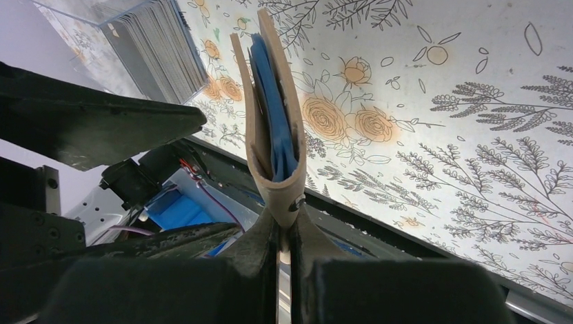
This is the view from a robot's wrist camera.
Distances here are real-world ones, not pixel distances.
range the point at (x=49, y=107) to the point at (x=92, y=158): 4 centimetres.
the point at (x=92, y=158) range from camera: 16 centimetres.
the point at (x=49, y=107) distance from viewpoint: 12 centimetres.
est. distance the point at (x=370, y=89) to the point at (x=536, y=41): 8 centimetres.
